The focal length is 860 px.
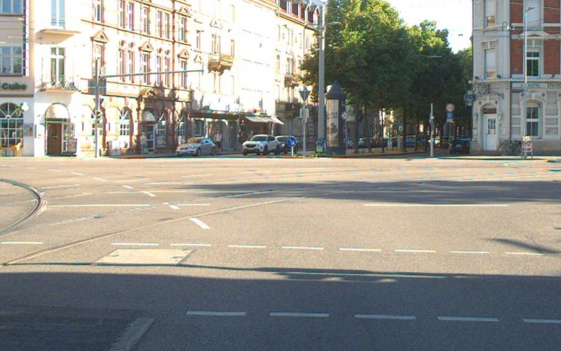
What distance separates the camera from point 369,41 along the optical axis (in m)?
69.1

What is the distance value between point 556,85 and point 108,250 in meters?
51.0

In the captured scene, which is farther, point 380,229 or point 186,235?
point 380,229

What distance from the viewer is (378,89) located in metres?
73.5

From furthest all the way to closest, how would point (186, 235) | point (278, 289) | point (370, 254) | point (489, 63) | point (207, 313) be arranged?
1. point (489, 63)
2. point (186, 235)
3. point (370, 254)
4. point (278, 289)
5. point (207, 313)

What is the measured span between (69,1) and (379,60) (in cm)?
2431

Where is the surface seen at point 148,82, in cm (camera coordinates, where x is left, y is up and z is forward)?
(1056, 712, 6970)

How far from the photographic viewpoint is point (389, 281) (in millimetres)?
8590

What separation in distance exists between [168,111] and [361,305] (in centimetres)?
6649

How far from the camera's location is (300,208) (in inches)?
622

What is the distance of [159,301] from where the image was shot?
295 inches

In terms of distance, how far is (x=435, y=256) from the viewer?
33.9ft

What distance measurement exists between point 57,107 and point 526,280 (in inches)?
2072

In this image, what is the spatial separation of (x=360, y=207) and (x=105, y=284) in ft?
28.5

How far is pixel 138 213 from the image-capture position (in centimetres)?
1471

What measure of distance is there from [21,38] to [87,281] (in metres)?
52.9

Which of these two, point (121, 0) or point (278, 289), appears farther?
point (121, 0)

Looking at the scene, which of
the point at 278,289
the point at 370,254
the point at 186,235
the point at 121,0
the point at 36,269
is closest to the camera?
the point at 278,289

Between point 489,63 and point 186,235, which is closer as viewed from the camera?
point 186,235

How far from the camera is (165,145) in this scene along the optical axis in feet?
239

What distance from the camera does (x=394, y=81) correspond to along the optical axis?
226 ft

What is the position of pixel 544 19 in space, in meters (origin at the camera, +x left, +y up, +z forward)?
(-17.73, 9.95, 56.60)

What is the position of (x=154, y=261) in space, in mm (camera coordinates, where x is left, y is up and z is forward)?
(1336, -872, 9325)
